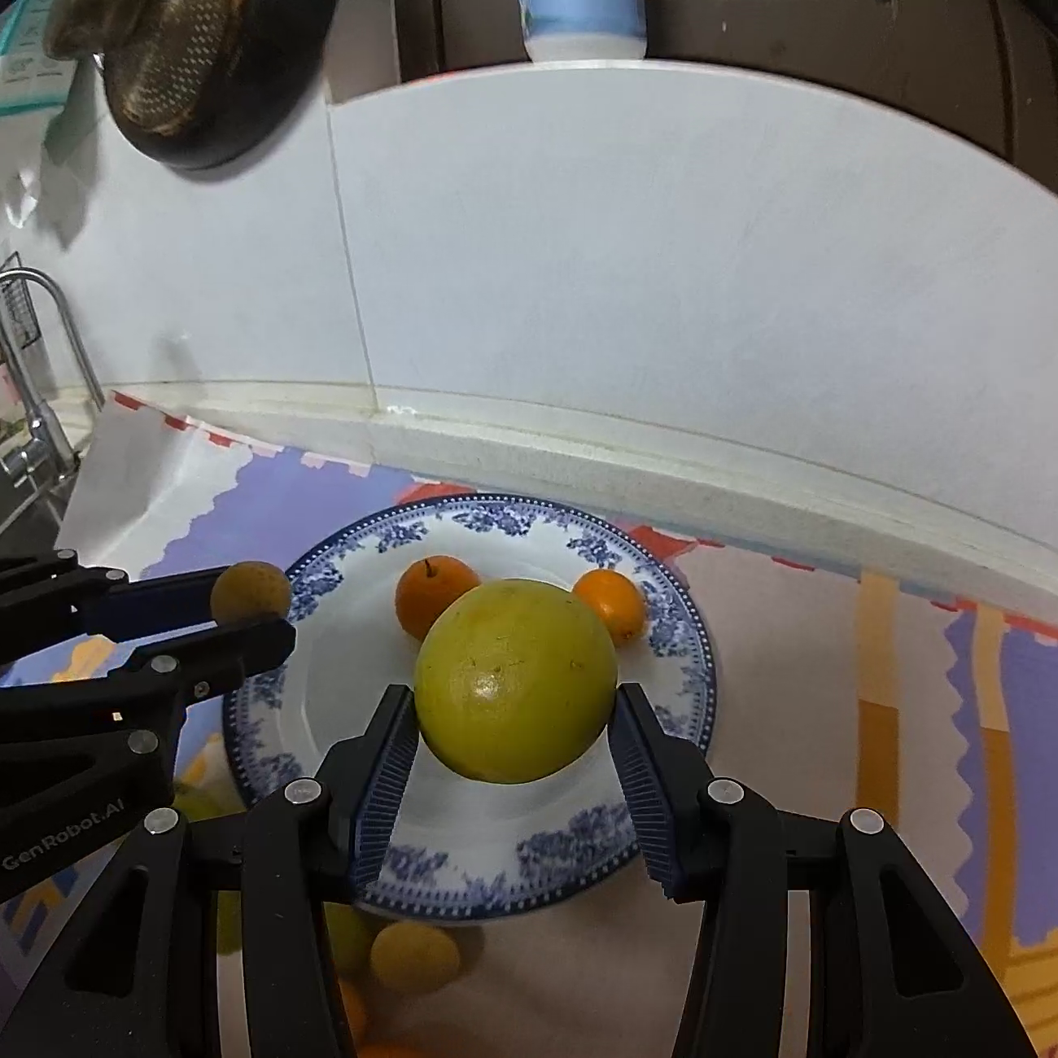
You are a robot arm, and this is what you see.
The large yellow-green fruit seen at (517, 679) width?
Answer: ~4.6 centimeters
How far back from the lens is the large yellow-green fruit seen at (517, 679)?
Answer: ~10.3 centimeters
